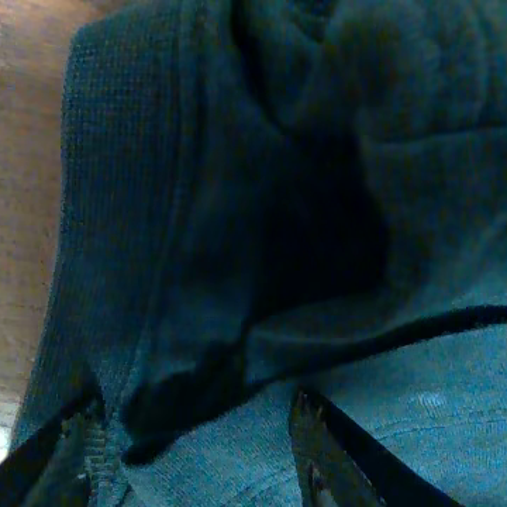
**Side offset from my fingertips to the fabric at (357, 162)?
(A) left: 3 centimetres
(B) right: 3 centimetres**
B

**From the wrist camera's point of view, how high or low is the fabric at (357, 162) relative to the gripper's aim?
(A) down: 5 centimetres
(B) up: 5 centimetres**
B

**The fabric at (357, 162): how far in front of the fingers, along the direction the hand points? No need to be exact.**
1 centimetre

